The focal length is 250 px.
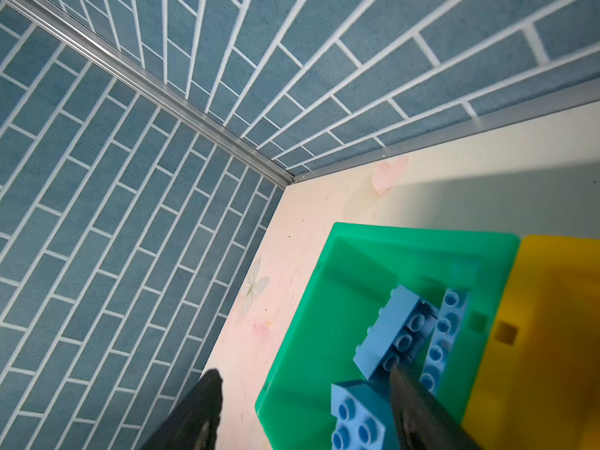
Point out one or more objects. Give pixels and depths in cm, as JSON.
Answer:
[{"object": "green container", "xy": [403, 233], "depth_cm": 14.0}]

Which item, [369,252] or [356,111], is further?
[356,111]

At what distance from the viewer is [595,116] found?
16.2 centimetres

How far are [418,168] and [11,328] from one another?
673 mm

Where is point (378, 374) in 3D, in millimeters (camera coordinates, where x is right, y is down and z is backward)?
(55, 98, -172)

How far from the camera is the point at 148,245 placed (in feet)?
1.709

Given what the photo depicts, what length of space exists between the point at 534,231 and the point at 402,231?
0.094 meters

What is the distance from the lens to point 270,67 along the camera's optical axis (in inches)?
13.12

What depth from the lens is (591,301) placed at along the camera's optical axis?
3.33 inches

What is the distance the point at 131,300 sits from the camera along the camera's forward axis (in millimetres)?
508

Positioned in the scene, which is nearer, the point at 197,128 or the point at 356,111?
the point at 356,111

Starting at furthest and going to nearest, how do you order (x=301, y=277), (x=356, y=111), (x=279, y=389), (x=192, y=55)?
(x=192, y=55) > (x=301, y=277) > (x=356, y=111) > (x=279, y=389)

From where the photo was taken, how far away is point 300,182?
0.525 meters

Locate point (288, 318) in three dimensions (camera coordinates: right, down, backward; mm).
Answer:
(-15, 120, -340)

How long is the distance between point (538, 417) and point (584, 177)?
0.144 meters

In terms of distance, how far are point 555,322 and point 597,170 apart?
0.412 feet

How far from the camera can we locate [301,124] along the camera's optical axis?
419mm

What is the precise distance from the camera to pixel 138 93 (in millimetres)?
513
